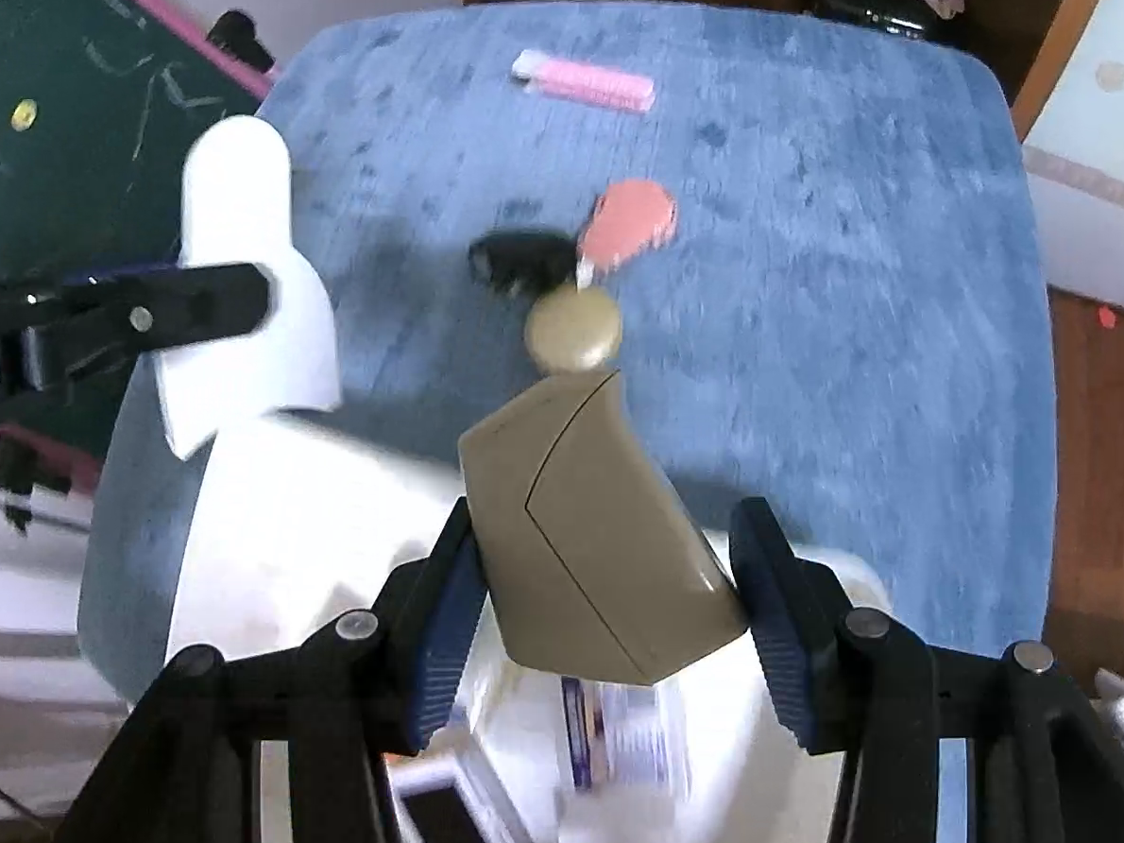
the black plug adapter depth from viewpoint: 12 inches
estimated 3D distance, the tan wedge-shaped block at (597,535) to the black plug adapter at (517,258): 9 inches
